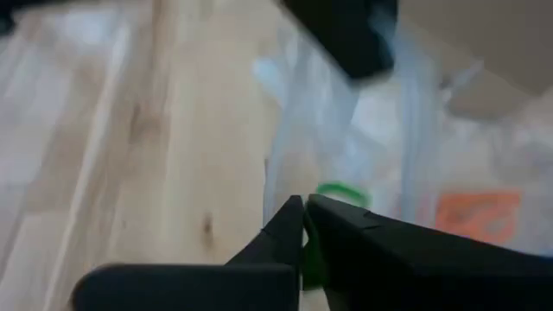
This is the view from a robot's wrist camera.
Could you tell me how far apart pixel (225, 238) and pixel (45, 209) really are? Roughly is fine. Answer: Approx. 17 cm.
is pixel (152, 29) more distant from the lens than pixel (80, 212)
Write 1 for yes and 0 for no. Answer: 1
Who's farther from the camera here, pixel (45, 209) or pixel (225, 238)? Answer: Pixel (45, 209).
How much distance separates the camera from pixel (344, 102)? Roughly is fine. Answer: Approx. 26 cm.
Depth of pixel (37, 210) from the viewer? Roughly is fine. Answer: Approx. 25 cm.
